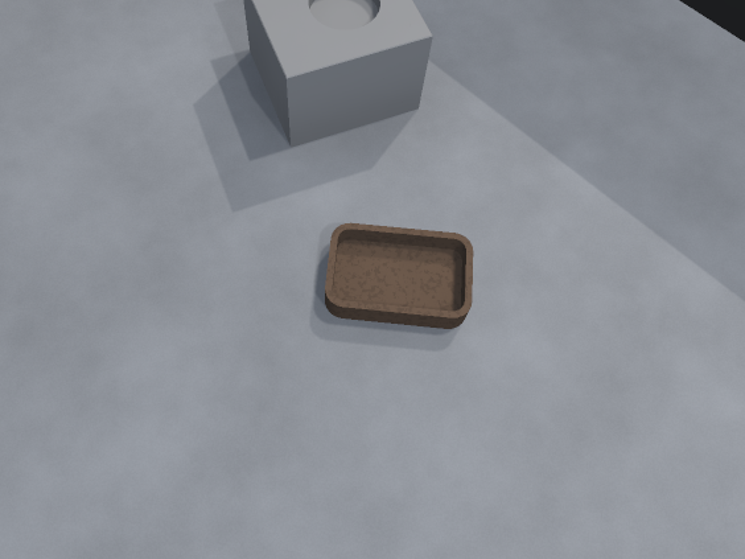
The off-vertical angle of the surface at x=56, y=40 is 90°.
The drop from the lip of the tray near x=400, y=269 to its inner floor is 11 millimetres.
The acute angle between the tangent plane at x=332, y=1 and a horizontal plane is 0°.
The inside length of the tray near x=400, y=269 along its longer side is 62 millimetres.
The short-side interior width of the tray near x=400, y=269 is 38 millimetres.
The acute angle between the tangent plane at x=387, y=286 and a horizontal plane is 0°.
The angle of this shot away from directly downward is 26°.
